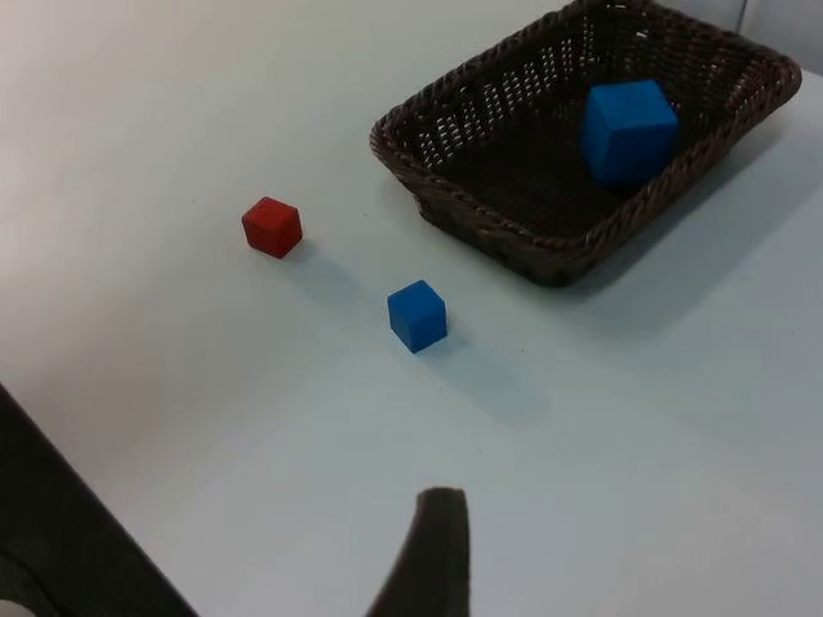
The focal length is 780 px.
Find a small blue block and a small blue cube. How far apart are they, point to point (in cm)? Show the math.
Small blue block: at (416, 307), depth ≈ 48.7 cm
Small blue cube: at (630, 125), depth ≈ 54.1 cm
Difference in the image plane ≈ 19.5 cm
Depth difference = 54.1 - 48.7 = 5.4 cm
Total distance = √(difference in the image plane² + depth difference²) = √(19.5² + 5.4²) = 20.2 cm
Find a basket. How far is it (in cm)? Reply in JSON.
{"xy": [484, 148], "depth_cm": 61.7}
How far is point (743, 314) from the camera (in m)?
0.516
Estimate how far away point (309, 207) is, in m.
0.599
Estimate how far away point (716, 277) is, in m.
0.538
